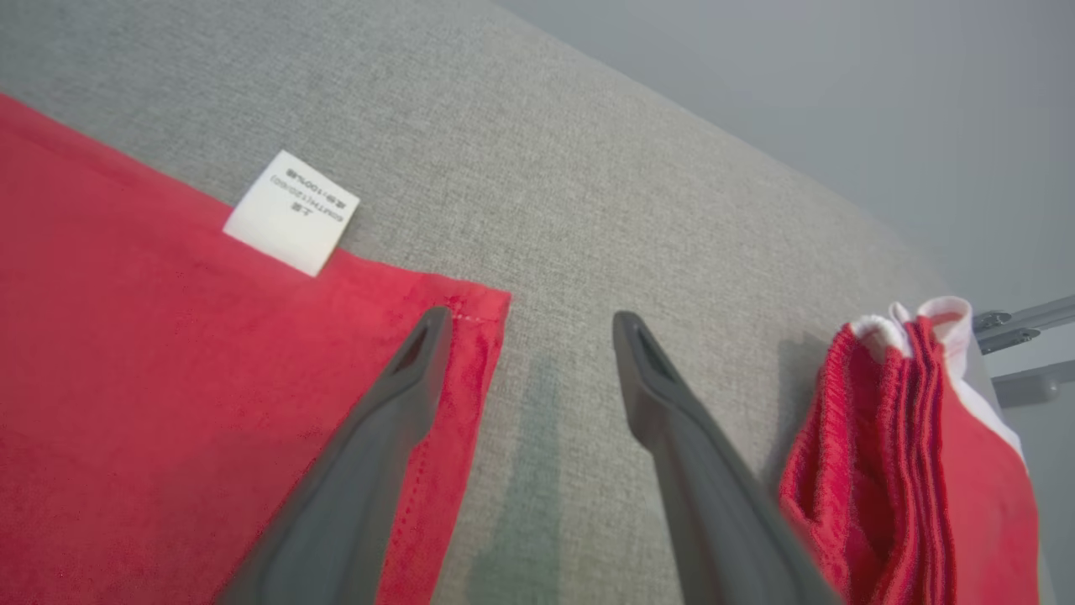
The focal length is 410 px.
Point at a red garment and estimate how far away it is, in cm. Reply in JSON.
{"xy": [191, 360], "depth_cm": 9.9}
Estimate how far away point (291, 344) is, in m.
0.109
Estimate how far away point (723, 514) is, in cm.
6.0
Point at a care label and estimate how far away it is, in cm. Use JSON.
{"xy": [292, 213], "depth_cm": 11.4}
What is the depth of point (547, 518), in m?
0.116
